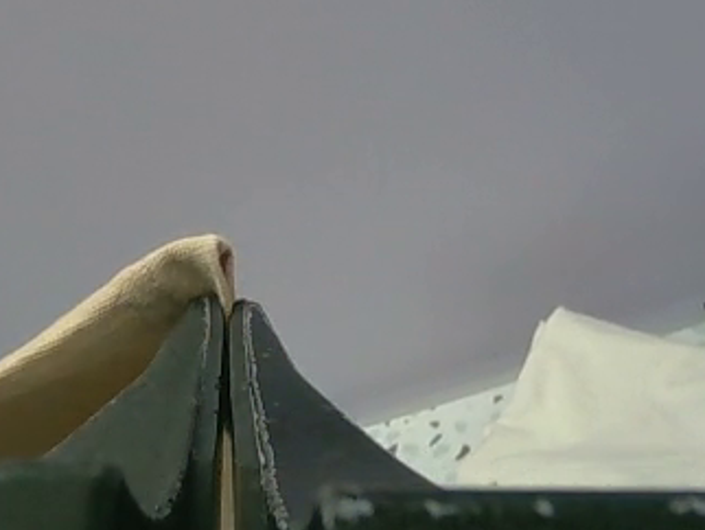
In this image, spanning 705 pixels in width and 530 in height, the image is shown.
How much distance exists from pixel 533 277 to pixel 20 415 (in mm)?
771

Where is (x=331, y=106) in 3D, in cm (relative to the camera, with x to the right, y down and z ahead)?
(-1.9, -13.9, 75.2)

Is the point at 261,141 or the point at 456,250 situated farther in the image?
the point at 456,250

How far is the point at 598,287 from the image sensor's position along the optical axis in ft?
2.938

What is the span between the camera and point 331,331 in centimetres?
89.5

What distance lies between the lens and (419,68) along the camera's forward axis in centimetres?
74.2

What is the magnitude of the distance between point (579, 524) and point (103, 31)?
719 millimetres

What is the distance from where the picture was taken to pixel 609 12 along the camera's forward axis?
72.9 centimetres

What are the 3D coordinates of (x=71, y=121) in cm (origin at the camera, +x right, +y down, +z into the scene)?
(-24.8, -12.7, 73.3)

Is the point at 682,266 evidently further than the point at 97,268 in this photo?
Yes

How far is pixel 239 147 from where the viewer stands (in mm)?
765

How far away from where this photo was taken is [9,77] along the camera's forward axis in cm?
70.3

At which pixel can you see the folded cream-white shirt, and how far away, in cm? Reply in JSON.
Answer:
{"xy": [657, 425], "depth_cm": 68.6}

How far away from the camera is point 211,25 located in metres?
0.698

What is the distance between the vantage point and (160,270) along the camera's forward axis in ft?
0.463

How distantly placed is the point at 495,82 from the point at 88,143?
36.1 cm

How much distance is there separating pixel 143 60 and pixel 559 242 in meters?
0.429

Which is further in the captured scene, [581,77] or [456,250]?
[456,250]
